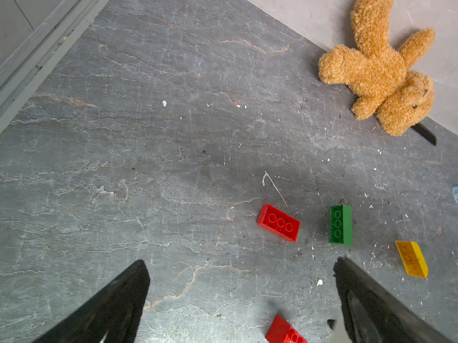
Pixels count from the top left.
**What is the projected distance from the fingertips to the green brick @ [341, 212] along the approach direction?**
The green brick @ [341, 212] is 0.211 metres ahead.

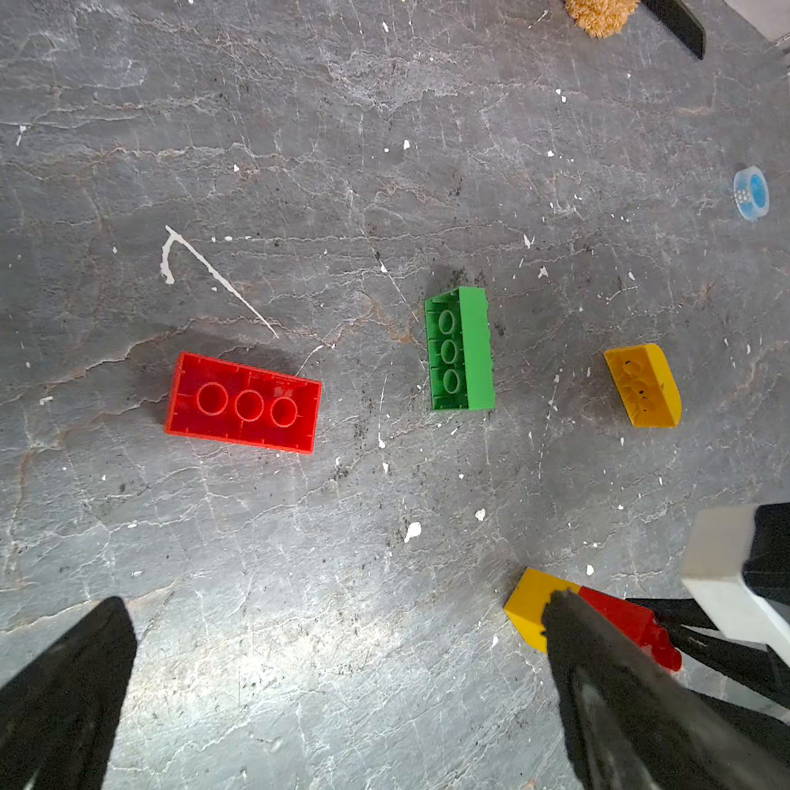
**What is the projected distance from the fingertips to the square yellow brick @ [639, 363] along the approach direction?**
The square yellow brick @ [639, 363] is 0.237 metres ahead.

